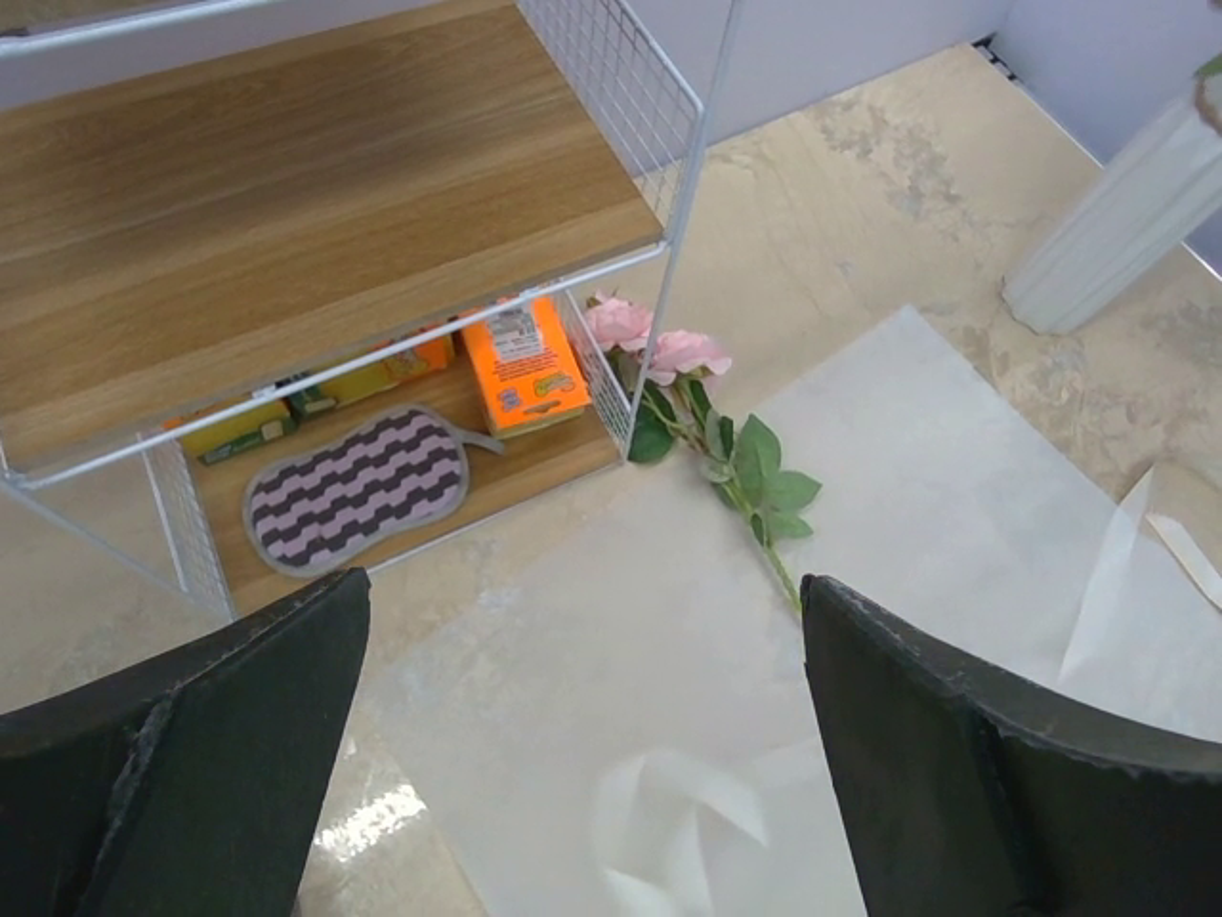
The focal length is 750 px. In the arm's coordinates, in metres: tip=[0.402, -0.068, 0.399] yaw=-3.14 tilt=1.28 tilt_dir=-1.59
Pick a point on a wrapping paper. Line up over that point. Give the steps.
Wrapping paper: at (604, 734)
Where the gripper would land: (564, 747)
Gap right in the picture ≈ 0.027 m
Gap up in the picture ≈ 0.009 m
Picture right, in the arm's axes = (cos(yaw), sin(yaw)) = (cos(-3.14), sin(-3.14)) = (-1.000, -0.002)
Picture up, in the arm's axes = (-sin(yaw), cos(yaw)) = (0.002, -1.000)
Move = gap right × picture right + gap up × picture up = 0.027 × (-1.000, -0.002) + 0.009 × (0.002, -1.000) = (-0.027, -0.009) m
New position = tip + move = (0.402, -0.068) + (-0.027, -0.009) = (0.375, -0.077) m
Length of the move = √((-0.027)² + (-0.009)²) = 0.028 m
Lined up before moving (within 0.02 m)? 0.028 ≥ 0.02, so no
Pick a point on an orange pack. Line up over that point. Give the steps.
Orange pack: at (531, 386)
Where the gripper would land: (564, 747)
Gap right in the picture ≈ -0.032 m
Gap up in the picture ≈ 0.237 m
Picture right, in the arm's axes = (cos(yaw), sin(yaw)) = (cos(-3.14), sin(-3.14)) = (-1.000, -0.002)
Picture up, in the arm's axes = (-sin(yaw), cos(yaw)) = (0.002, -1.000)
Move = gap right × picture right + gap up × picture up = -0.032 × (-1.000, -0.002) + 0.237 × (0.002, -1.000) = (0.032, -0.237) m
New position = tip + move = (0.402, -0.068) + (0.032, -0.237) = (0.434, -0.305) m
Length of the move = √(0.032² + (-0.237)²) = 0.239 m
Lined up before moving (within 0.02 m)? 0.239 ≥ 0.02, so no
